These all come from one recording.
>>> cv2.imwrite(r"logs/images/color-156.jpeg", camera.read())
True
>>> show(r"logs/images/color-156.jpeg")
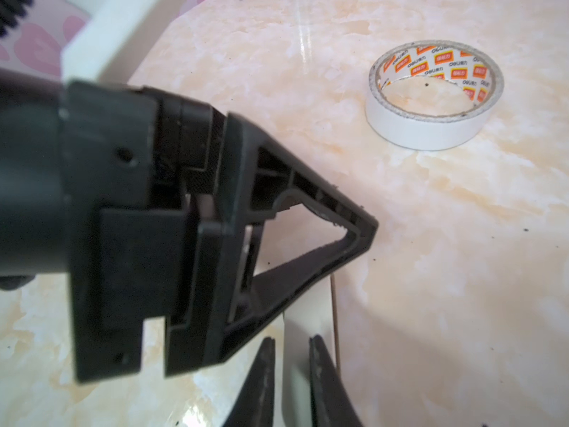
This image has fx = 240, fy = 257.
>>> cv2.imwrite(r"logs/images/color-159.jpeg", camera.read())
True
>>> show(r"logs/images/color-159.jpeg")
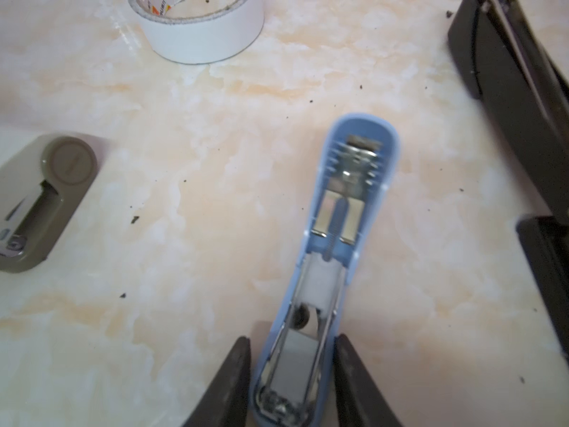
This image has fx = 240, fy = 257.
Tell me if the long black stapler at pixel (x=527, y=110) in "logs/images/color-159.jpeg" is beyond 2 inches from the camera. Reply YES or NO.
YES
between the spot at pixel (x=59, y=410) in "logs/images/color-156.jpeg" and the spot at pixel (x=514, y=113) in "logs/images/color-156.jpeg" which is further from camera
the spot at pixel (x=514, y=113) in "logs/images/color-156.jpeg"
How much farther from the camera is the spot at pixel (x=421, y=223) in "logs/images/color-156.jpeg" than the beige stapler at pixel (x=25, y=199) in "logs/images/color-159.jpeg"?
1.4 inches
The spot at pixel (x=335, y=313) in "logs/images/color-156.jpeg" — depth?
~5.4 inches
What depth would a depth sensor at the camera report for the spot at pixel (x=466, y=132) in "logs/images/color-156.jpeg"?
~6.4 inches
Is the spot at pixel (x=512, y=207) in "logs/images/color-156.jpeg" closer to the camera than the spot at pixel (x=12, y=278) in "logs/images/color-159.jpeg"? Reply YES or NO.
NO
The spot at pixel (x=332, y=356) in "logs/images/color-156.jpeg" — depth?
~4.8 inches
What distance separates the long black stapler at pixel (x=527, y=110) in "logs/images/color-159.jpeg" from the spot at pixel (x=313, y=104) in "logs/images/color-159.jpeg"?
~4.2 inches
